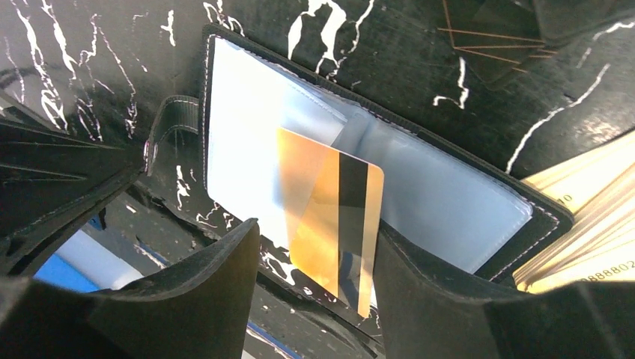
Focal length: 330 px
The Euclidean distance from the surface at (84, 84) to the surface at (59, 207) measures 11 cm.
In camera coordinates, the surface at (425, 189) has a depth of 13 cm.
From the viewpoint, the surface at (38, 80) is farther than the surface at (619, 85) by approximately 15 cm.
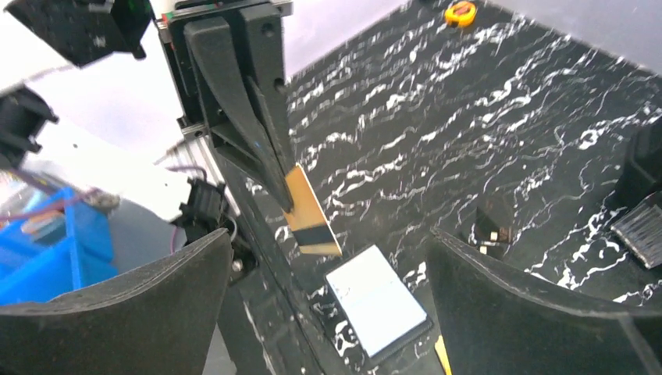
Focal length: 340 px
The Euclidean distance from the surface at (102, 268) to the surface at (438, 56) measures 81 cm.
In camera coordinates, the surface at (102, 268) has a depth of 64 cm.
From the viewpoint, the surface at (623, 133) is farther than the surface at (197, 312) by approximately 43 cm.
